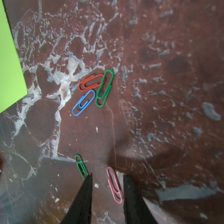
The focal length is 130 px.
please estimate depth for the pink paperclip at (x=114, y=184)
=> Around 4.2 in.
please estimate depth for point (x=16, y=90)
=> Around 6.5 in.
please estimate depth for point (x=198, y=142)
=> Around 2.8 in.
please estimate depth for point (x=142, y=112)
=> Around 3.3 in.
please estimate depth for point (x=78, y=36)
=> Around 4.0 in.
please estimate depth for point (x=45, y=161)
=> Around 6.2 in.
